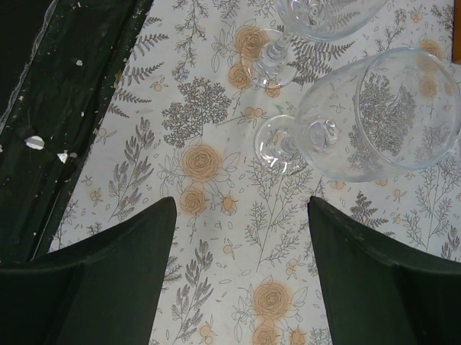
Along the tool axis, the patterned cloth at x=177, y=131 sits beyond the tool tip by 15 centimeters.
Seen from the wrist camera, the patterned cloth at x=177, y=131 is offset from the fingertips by 7 centimeters to the left.
